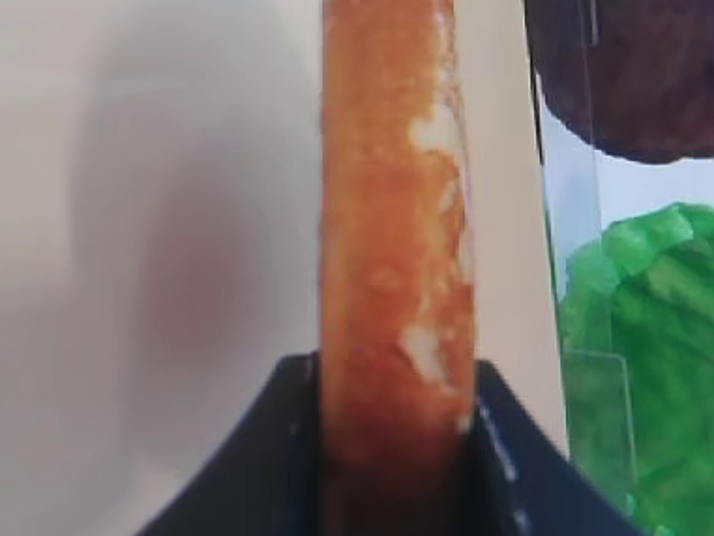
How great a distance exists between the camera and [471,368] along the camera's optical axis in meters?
0.097

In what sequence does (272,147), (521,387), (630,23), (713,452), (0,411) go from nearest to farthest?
(0,411)
(272,147)
(630,23)
(521,387)
(713,452)

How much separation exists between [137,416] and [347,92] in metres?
0.098

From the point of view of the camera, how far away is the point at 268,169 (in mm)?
194

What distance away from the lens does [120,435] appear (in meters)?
0.174

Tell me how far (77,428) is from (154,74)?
0.216 feet

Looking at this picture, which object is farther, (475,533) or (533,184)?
(533,184)

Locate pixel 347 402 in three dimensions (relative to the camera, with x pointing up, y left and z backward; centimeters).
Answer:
(-1.3, 0.1, -9.4)

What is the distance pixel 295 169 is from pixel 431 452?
0.376ft

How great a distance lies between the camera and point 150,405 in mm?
178

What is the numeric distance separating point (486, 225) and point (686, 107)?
5.7 cm

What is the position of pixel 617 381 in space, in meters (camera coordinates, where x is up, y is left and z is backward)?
(-0.031, -0.073, -0.260)

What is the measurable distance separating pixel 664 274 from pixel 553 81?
0.065 meters

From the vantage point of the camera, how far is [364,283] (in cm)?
9.4

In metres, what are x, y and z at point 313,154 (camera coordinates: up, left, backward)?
(0.025, 0.010, -0.203)

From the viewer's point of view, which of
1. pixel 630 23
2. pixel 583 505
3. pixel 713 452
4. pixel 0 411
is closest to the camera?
pixel 583 505

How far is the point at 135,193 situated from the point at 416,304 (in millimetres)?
93

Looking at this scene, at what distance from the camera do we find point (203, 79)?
0.591ft

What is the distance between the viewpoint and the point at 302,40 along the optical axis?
198 millimetres

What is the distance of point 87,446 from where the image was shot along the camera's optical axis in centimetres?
16.9

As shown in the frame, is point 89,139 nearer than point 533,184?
Yes

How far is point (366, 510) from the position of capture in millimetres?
96

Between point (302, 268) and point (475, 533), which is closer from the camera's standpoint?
point (475, 533)
